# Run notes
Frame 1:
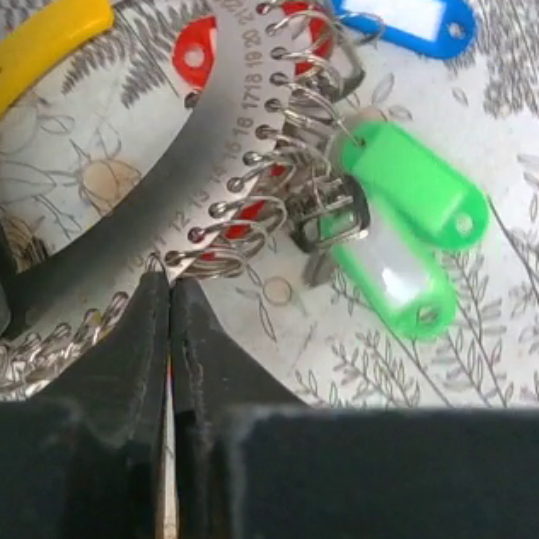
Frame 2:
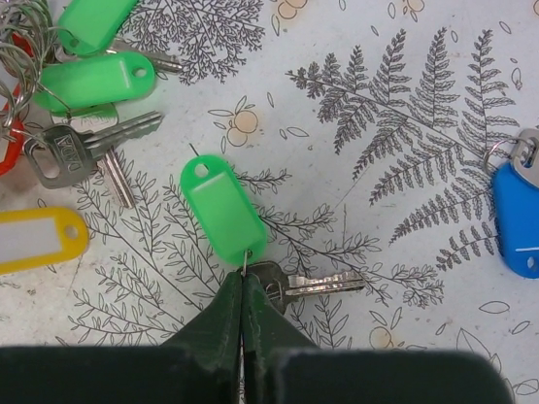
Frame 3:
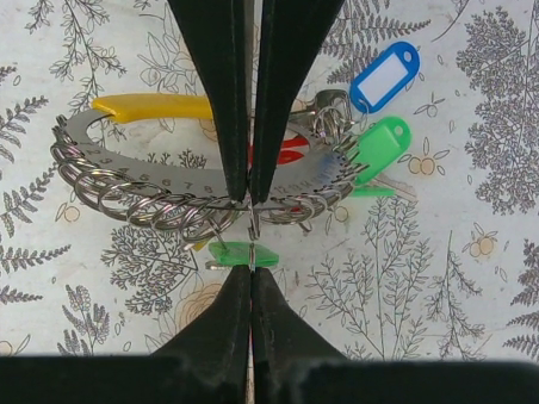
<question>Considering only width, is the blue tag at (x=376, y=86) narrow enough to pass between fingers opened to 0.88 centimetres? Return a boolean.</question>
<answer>False</answer>
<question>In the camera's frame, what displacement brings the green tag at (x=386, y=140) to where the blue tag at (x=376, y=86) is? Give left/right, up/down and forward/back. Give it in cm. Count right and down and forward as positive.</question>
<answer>-0.3, -3.1, 1.1</answer>
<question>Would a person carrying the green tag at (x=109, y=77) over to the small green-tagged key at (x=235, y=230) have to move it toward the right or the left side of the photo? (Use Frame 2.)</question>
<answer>right</answer>
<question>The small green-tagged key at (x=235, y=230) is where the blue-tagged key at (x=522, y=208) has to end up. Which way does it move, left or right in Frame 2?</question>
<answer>left</answer>
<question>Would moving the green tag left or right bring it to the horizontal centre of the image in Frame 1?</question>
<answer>left</answer>
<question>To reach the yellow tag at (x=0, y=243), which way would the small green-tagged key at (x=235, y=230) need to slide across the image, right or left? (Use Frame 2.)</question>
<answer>left</answer>
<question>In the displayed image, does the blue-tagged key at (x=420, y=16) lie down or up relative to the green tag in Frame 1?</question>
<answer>up</answer>
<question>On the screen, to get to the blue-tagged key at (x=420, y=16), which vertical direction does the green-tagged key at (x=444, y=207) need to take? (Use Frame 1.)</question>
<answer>up</answer>
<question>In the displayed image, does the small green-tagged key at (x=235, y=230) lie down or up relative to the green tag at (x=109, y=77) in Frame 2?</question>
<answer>down</answer>
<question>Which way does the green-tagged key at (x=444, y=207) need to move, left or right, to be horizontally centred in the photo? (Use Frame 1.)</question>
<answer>left</answer>
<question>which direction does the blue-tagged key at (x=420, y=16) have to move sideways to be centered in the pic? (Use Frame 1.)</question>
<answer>left</answer>
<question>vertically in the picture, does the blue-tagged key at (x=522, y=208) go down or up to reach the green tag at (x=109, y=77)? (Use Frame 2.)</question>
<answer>up</answer>
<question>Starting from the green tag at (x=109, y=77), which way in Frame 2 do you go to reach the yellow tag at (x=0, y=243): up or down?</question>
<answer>down</answer>
